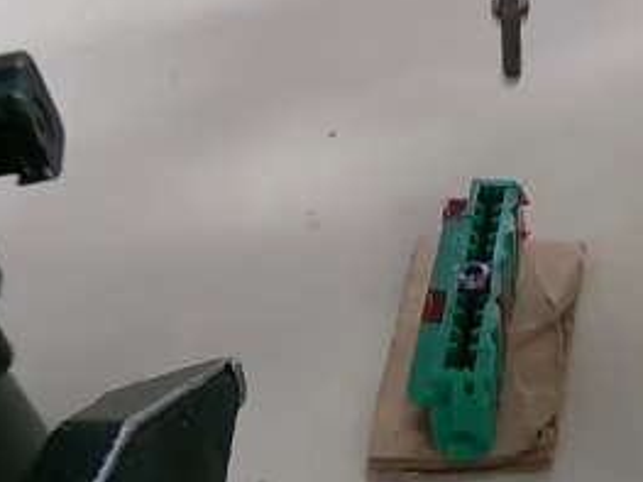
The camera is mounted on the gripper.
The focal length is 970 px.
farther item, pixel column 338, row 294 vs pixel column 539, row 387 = pixel column 338, row 294
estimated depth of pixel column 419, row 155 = 7.7 inches
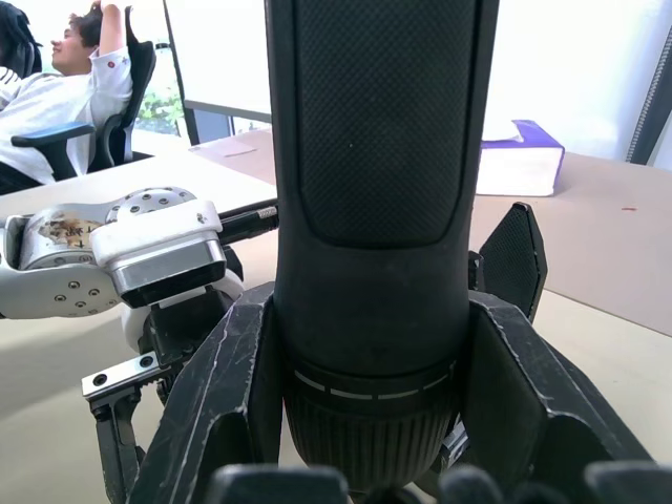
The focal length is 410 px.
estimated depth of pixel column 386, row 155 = 2.4 inches
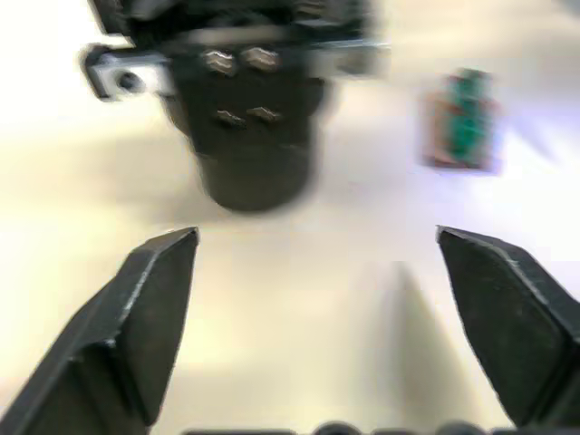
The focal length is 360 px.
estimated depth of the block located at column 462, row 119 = 6.1 inches
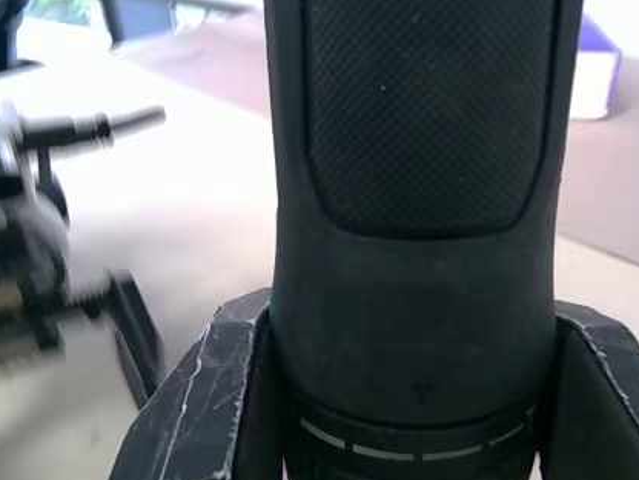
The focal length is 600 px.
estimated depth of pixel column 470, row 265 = 2.6 inches
